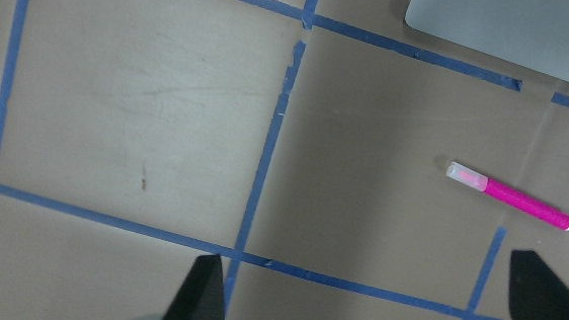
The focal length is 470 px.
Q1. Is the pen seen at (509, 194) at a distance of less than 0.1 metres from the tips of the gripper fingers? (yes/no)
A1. no

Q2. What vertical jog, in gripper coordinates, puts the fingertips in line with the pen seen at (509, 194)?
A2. down by 0.071 metres

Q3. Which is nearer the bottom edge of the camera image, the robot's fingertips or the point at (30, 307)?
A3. the point at (30, 307)

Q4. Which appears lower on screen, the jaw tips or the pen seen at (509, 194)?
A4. the jaw tips

